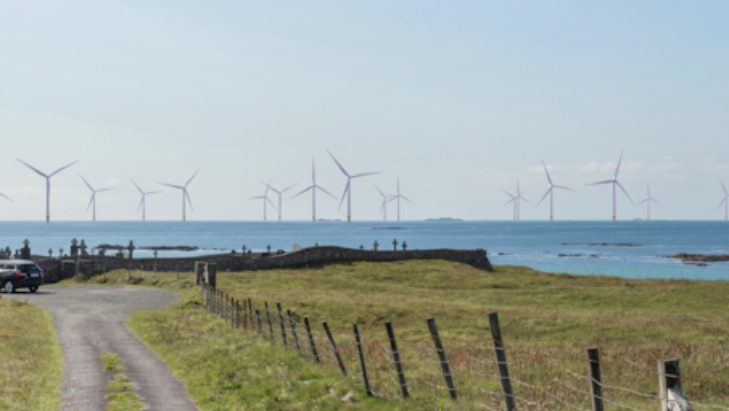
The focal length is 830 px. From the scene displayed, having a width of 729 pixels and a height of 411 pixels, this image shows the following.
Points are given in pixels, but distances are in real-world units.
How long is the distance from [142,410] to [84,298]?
106 ft

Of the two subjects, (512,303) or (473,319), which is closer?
(473,319)

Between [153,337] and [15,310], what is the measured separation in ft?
41.1

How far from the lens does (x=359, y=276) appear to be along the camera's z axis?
68104mm

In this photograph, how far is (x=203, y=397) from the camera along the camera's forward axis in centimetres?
1866

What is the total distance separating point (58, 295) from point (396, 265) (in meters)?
32.4

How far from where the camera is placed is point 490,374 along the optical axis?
17.4m

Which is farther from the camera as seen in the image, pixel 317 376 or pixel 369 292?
pixel 369 292

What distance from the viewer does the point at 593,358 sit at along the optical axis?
10.4m

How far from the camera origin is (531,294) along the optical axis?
53.4 metres

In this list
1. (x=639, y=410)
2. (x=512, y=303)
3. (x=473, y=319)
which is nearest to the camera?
(x=639, y=410)

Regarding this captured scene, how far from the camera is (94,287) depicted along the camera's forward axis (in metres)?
56.3

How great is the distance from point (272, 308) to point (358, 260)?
36.9 metres

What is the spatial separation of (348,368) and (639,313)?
2449cm

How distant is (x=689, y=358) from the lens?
64.4 ft

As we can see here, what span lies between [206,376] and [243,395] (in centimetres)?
341

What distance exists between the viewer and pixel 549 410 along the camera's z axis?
1249 centimetres

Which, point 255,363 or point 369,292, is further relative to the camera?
point 369,292

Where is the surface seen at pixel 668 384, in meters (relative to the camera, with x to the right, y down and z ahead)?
(3.23, 1.91, 8.86)

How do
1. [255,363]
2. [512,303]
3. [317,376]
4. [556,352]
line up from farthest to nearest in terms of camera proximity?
[512,303], [556,352], [255,363], [317,376]

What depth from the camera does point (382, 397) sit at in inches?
609

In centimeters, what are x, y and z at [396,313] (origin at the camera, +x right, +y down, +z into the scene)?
(148, 503, 3832)

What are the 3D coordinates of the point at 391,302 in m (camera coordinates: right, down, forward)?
(1.49, 5.35, 45.41)
